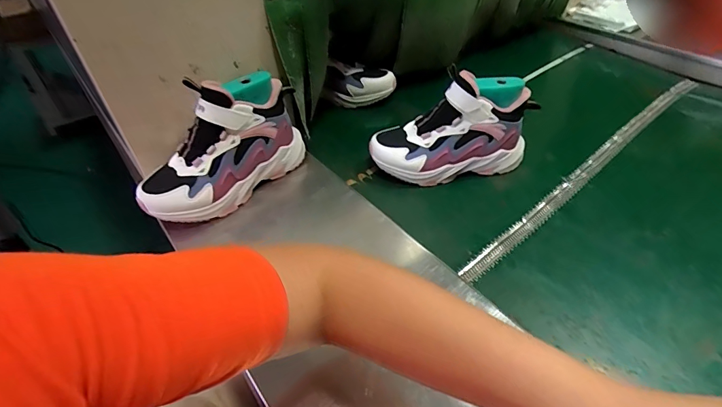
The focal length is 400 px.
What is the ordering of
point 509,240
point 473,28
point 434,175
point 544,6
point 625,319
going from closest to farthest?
1. point 625,319
2. point 509,240
3. point 434,175
4. point 473,28
5. point 544,6

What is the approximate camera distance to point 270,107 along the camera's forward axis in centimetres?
52.7

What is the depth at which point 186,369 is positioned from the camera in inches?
7.85

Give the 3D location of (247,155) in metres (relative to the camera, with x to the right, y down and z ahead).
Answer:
(-0.147, -0.062, 0.519)

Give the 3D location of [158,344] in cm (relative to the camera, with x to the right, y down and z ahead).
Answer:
(-9.5, 6.6, 18.8)

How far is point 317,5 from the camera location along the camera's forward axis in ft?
1.891

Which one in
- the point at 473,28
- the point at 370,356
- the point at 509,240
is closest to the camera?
the point at 370,356

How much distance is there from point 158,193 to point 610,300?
543mm

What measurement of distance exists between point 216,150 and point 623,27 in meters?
0.922

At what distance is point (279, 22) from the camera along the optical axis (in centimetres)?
53.2

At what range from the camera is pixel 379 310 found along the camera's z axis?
26.2 centimetres

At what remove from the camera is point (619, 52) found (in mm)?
914

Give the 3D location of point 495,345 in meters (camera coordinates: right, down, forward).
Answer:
(0.075, 0.079, 0.222)

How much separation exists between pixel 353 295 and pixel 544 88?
36.92 inches

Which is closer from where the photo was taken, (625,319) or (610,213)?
(625,319)

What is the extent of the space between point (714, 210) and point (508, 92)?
1.092 ft

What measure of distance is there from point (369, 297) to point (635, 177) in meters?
0.531

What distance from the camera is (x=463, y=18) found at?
2.414ft

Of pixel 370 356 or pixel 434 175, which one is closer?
pixel 370 356

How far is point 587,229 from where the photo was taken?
1.708ft

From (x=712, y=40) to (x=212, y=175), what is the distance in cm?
123.2

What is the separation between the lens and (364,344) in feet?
0.891

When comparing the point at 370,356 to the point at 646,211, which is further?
the point at 646,211
